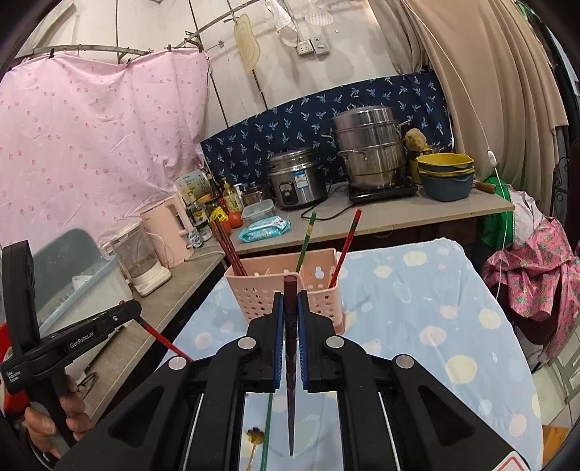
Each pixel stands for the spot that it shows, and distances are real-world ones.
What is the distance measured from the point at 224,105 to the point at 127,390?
149.6 centimetres

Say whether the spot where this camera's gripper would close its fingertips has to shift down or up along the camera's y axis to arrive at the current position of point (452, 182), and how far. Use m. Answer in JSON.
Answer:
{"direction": "up", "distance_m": 0.244}

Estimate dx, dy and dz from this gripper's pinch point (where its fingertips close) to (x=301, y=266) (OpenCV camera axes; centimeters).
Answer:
(1.6, 0.2, 25.6)

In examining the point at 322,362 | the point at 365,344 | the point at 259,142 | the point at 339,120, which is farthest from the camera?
the point at 259,142

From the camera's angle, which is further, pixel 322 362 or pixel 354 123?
pixel 354 123

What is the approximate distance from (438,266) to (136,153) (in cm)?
121.2

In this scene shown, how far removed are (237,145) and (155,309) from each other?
1033 mm

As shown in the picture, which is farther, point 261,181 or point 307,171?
point 261,181

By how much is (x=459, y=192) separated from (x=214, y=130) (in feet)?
4.610

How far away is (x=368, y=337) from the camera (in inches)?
13.52

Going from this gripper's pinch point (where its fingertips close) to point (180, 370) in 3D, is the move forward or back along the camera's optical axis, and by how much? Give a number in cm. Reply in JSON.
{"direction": "back", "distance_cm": 7.1}

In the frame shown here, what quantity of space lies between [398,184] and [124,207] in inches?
44.48

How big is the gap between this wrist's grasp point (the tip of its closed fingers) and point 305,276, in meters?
0.270

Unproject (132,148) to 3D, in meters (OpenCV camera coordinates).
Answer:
(-0.731, -0.437, 0.776)

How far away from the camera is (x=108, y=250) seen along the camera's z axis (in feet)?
1.966

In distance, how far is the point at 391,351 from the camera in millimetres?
300

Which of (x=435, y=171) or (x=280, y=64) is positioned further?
(x=280, y=64)

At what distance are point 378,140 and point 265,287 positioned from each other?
26.50 inches

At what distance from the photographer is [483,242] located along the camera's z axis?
0.675 metres

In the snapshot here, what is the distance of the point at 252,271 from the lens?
16.46 inches

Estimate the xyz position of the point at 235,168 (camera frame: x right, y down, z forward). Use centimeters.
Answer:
(-34.8, -46.6, 130.9)

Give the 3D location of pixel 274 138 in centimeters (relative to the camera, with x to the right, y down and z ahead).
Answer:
(-9.4, -58.3, 114.8)

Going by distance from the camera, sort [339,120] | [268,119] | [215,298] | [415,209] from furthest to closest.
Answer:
[268,119]
[339,120]
[415,209]
[215,298]

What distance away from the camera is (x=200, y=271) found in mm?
665

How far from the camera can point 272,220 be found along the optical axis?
2.811ft

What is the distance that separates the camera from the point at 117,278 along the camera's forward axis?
463 mm

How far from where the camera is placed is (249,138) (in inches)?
46.43
